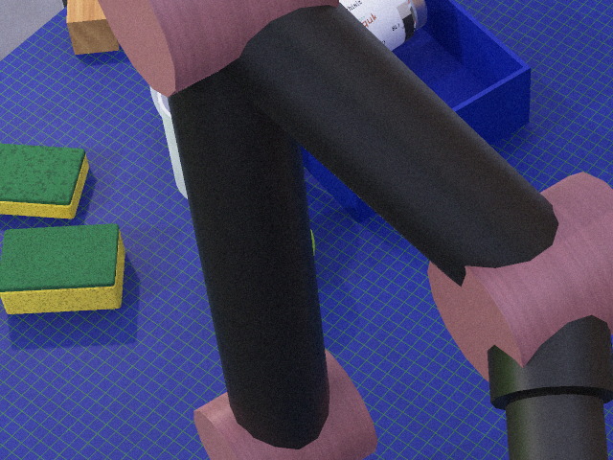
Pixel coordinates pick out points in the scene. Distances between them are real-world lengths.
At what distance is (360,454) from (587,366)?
0.326 m

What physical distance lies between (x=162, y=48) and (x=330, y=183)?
73.2 cm

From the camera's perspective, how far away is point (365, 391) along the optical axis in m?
1.465

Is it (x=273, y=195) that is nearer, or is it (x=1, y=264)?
(x=273, y=195)

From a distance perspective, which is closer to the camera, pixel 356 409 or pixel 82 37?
pixel 356 409

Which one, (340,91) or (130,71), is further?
(130,71)

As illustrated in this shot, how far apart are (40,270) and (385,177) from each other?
25.97 inches

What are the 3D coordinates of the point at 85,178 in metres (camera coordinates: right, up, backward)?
(-0.210, 0.049, -1.636)

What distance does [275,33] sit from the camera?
0.883m

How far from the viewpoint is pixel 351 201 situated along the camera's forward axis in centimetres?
156.4

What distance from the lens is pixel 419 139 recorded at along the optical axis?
922 millimetres

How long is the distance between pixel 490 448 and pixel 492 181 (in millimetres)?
520

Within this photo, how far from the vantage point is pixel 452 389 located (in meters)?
1.459

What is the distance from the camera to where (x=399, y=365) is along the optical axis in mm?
1478

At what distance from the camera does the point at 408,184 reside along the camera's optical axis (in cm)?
92.8

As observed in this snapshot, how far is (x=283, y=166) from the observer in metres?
0.987

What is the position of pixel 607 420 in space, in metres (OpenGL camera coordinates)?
(0.250, -0.158, -1.428)

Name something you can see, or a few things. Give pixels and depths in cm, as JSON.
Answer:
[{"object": "cube", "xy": [89, 28], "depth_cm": 171.6}]
